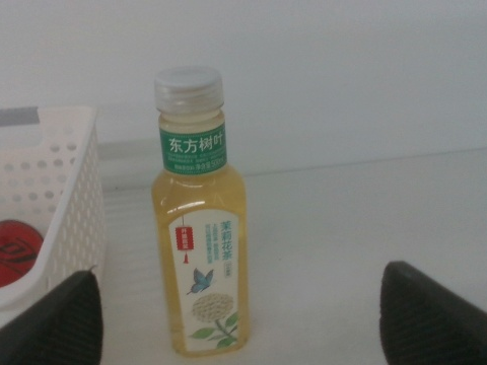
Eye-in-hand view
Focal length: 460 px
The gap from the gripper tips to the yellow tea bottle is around 0.162 metres.
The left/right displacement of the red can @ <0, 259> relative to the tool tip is 0.182 metres to the left.
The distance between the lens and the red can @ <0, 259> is 0.364 metres.
